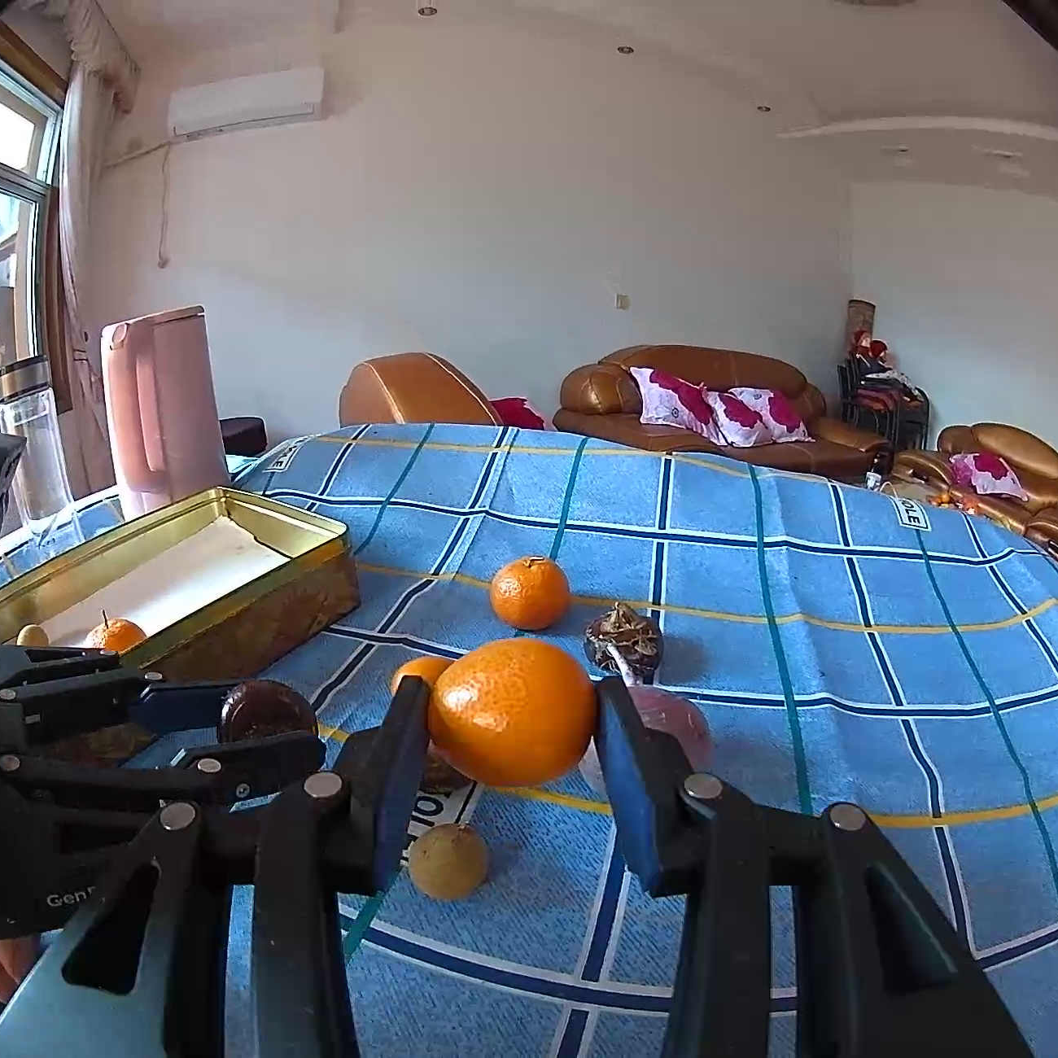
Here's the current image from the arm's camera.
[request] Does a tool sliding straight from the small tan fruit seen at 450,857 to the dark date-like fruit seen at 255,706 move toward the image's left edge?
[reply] yes
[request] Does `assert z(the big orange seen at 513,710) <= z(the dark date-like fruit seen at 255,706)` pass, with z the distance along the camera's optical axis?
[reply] yes
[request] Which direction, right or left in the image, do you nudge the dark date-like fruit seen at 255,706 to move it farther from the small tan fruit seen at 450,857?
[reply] left
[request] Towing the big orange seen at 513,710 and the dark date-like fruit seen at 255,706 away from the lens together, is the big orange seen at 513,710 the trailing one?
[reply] yes
